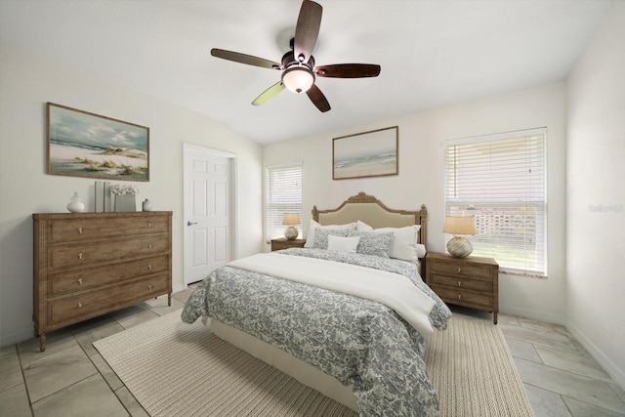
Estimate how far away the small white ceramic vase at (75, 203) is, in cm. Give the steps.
Opposite edges: (76, 191), (76, 212)
Actual size: about 21.3 cm
Apparent size = 212 - 191 = 21 px
Focal length: about 240 px
Depth = focal length * actual size / apparent size = 240 * 21.3 / 21 = 243.4 cm
